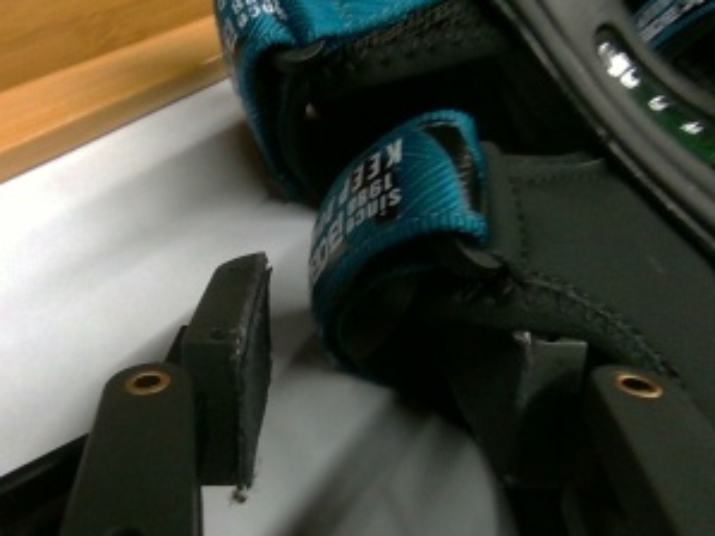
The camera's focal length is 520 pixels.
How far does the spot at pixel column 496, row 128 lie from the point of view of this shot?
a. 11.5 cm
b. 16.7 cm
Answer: a.
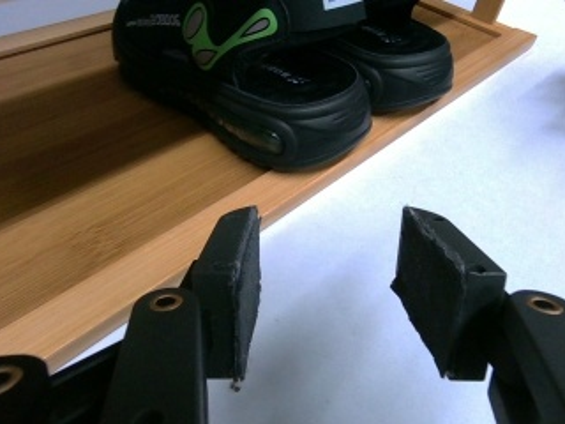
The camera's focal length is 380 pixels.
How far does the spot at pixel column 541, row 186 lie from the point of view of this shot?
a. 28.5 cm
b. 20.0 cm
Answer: b.
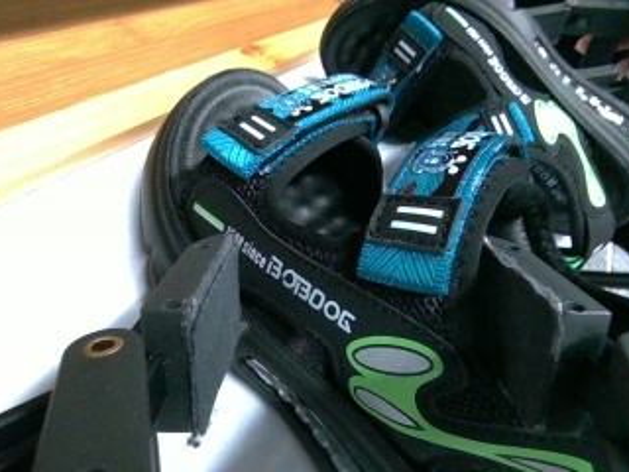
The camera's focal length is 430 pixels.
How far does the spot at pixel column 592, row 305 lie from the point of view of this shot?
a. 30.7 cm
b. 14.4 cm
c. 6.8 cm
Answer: c.
